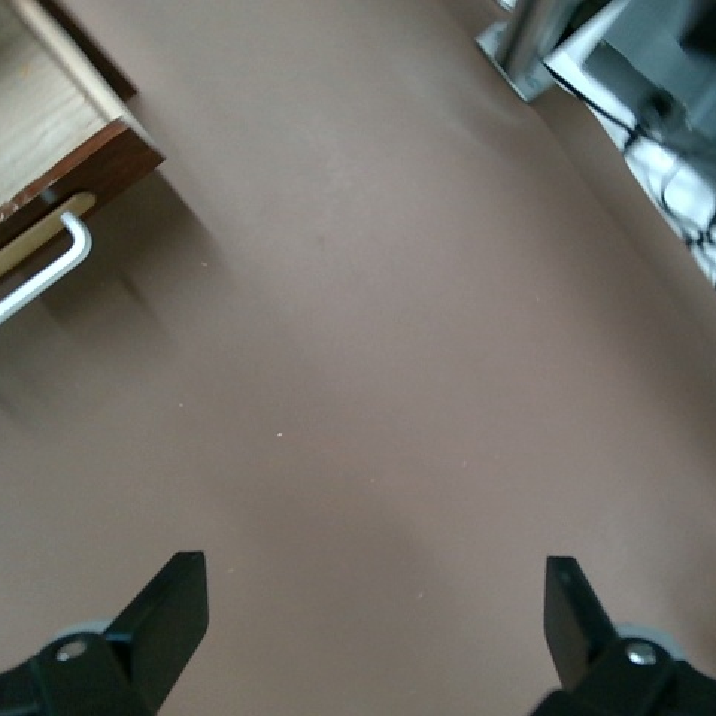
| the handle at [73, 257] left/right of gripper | left |
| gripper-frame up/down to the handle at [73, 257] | 11 cm up |
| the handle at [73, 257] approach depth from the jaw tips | 28 cm |
